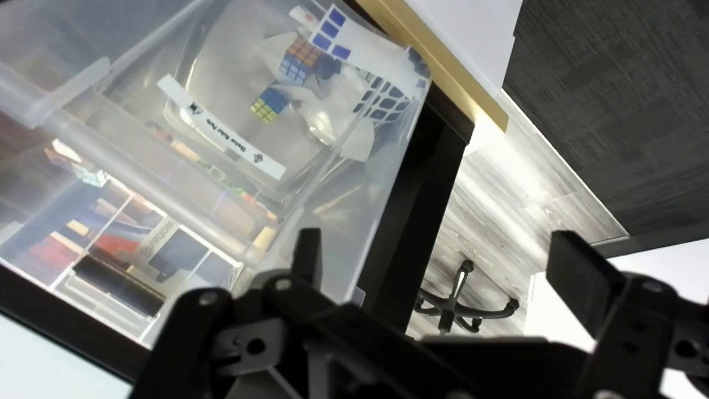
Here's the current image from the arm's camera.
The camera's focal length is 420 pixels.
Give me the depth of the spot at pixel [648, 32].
Around 115.6 centimeters.
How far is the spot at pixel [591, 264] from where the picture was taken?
Estimated at 13.2 centimeters.
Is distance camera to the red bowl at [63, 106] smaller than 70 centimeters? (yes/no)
There isn't a red bowl in this view.
